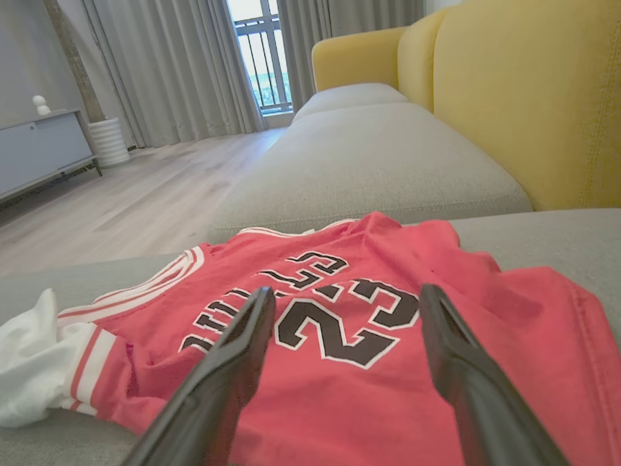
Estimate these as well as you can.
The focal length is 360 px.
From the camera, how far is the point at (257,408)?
The point at (257,408) sits about 18.6 centimetres away.

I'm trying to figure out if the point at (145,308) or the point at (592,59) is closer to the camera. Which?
The point at (145,308) is closer.

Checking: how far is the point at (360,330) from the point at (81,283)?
roughly 32.9 centimetres

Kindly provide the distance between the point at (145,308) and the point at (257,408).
Approximately 15.5 centimetres.

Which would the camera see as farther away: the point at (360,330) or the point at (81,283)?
The point at (81,283) is the more distant one.

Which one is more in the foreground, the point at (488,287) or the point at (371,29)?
It looks like the point at (488,287) is nearer.

